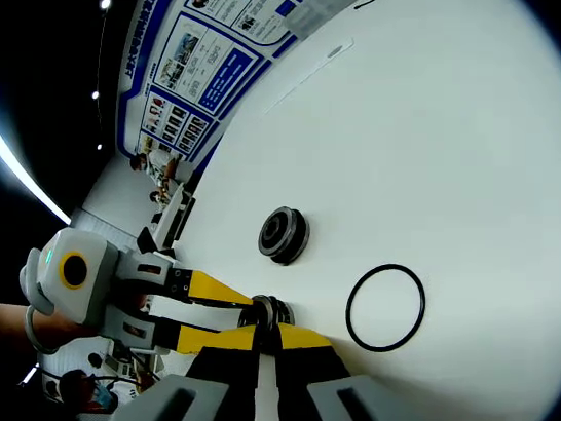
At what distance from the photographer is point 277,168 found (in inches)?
10.63

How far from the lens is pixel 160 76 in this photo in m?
2.068

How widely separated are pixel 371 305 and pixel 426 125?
0.119 metres

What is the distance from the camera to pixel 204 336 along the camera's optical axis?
0.379 feet

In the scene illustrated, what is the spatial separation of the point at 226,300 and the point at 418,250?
0.118 metres

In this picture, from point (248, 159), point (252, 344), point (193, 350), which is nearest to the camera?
point (252, 344)

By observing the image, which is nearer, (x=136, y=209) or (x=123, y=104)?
(x=123, y=104)

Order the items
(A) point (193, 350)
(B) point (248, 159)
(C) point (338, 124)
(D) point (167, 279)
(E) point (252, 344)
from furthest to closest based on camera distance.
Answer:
(B) point (248, 159)
(C) point (338, 124)
(D) point (167, 279)
(A) point (193, 350)
(E) point (252, 344)

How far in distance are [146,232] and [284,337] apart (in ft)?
2.015

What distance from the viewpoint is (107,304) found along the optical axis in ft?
0.398

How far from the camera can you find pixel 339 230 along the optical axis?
14.0cm

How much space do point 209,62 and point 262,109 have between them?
2063 millimetres

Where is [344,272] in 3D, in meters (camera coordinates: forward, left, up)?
(0.120, -0.038, -0.036)

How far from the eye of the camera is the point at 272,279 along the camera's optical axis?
6.67 inches

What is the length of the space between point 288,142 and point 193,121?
9.903 ft

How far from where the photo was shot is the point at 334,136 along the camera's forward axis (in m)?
0.201

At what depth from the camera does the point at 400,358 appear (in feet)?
0.223

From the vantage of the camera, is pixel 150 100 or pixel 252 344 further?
pixel 150 100

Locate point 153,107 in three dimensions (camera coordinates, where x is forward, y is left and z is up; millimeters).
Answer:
(2549, 1828, 1562)

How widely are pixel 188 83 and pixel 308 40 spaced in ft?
7.070

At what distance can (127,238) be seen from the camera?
3.638m

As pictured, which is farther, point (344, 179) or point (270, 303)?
point (344, 179)

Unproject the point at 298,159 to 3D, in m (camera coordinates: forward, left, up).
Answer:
(0.236, -0.020, 0.056)
